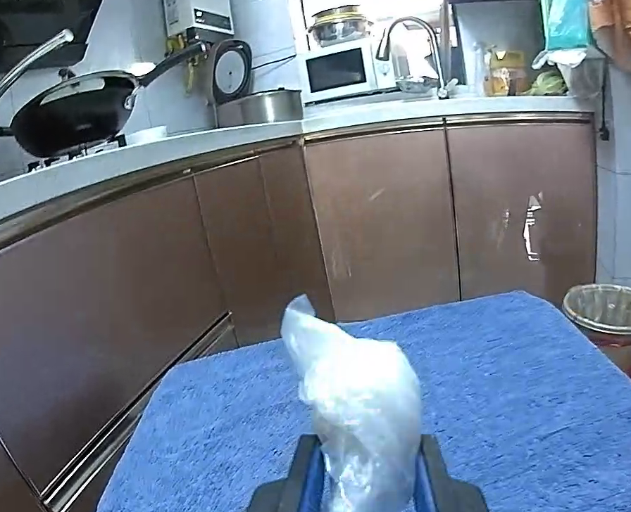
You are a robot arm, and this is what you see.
Any blue towel in view?
yep
Which sits closer to the camera, the spot at pixel (521,448) or the spot at pixel (577,321), in this frame?
The nearer one is the spot at pixel (521,448).
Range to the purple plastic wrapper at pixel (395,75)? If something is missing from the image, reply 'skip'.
skip
What's the camera's distance to the spot at pixel (228,158)?
I'd estimate 96.4 cm.
